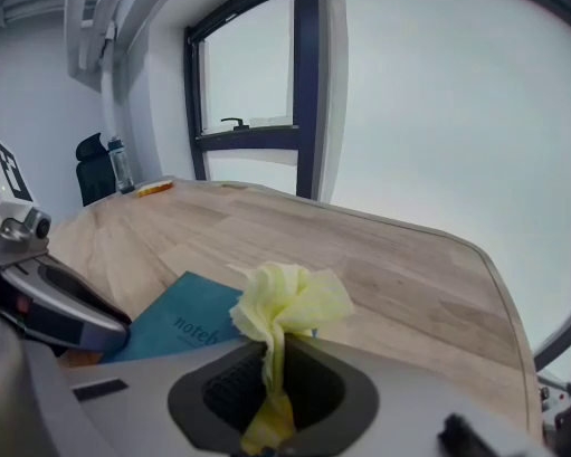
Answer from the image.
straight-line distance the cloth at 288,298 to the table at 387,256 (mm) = 182
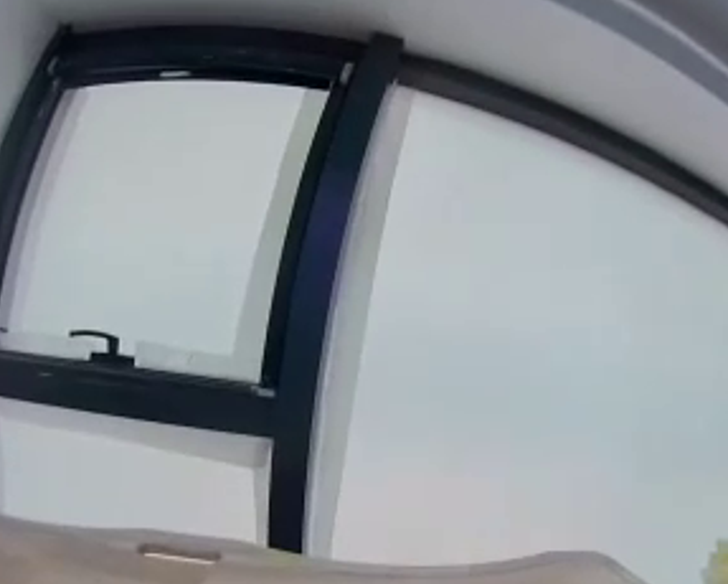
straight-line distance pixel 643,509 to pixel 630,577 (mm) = 613
